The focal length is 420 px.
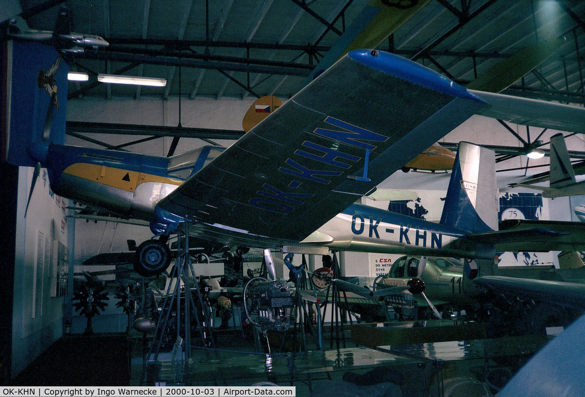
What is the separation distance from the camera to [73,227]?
13.7 m

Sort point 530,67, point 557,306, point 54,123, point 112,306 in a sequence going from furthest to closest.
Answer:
1. point 112,306
2. point 530,67
3. point 54,123
4. point 557,306

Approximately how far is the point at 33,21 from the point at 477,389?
1084cm

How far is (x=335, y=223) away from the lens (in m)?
6.02

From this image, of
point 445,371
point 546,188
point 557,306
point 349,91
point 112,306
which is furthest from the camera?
point 112,306

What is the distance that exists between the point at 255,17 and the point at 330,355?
953cm

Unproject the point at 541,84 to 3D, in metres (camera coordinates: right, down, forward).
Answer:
(8.29, -3.81, 13.94)

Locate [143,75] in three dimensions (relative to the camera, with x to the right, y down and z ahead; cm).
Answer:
(-449, -372, 1262)

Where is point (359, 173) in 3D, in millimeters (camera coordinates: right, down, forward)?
(560, -208, 3521)

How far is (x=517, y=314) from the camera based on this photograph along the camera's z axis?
4.90m

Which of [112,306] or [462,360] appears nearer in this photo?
[462,360]

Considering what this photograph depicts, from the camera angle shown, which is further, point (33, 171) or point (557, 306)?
point (33, 171)

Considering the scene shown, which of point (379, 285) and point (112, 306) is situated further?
point (112, 306)

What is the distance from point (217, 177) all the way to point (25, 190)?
4229 millimetres

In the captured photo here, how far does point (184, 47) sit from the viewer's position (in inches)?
395

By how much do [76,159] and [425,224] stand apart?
5058mm

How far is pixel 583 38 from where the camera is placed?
1268cm

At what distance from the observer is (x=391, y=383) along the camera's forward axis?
1.88 meters

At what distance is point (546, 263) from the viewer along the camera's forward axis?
1609cm

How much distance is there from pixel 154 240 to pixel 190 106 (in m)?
10.1

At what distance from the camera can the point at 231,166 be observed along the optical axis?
3.54 metres

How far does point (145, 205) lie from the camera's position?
206 inches

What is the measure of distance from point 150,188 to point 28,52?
2.77m
